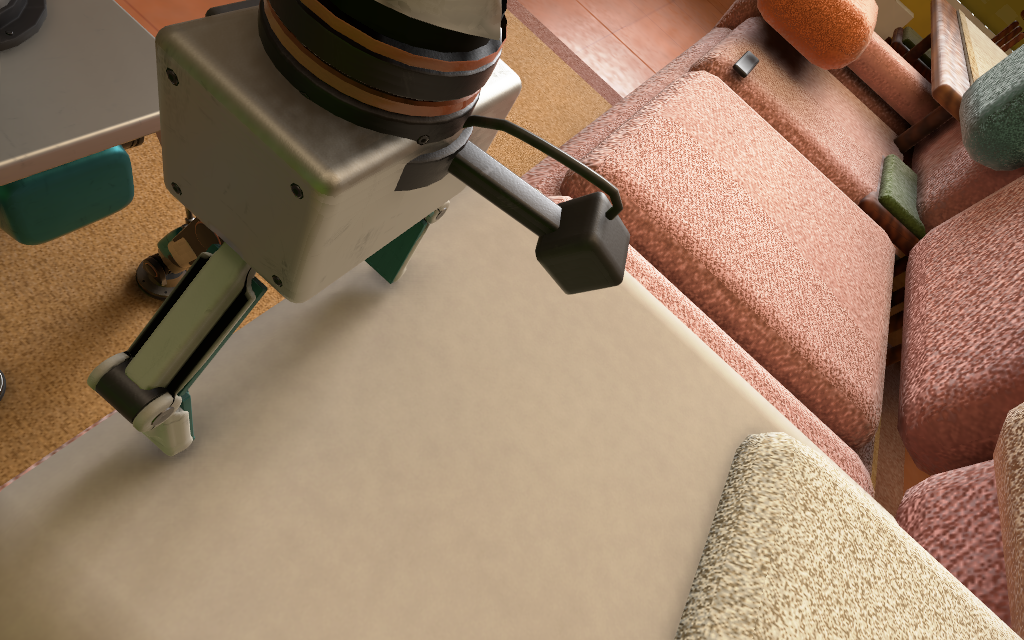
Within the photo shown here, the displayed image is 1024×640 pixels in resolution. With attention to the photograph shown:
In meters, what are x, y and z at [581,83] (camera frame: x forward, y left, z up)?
(2.083, -0.267, 0.909)

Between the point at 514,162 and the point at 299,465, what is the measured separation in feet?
4.907

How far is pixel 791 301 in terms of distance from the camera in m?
1.056

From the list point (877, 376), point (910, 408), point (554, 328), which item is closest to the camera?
point (554, 328)

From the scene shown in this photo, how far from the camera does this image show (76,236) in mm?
970

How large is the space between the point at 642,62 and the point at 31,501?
2717 millimetres

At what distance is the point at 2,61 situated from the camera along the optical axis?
0.505 meters

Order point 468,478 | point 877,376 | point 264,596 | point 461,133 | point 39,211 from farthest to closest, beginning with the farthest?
point 877,376 > point 39,211 > point 468,478 > point 264,596 > point 461,133

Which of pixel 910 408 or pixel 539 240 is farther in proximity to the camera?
pixel 910 408

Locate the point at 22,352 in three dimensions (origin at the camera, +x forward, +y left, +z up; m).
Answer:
(0.848, 0.766, -0.051)

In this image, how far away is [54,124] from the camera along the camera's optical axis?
49.8cm

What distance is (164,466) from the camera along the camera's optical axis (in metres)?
0.244

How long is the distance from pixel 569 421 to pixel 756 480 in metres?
0.142

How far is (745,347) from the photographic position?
39.72 inches

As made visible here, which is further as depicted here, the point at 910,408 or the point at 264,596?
the point at 910,408

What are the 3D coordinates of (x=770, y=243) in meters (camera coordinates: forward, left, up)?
(1.133, -0.541, 0.160)

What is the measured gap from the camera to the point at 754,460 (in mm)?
392

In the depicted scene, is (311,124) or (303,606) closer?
(311,124)

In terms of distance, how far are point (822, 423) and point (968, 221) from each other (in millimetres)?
777

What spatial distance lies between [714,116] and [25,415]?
147.2 centimetres

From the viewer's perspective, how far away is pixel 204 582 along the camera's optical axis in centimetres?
22.7

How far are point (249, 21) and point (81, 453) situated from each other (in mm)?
215

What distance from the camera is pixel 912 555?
0.384 metres
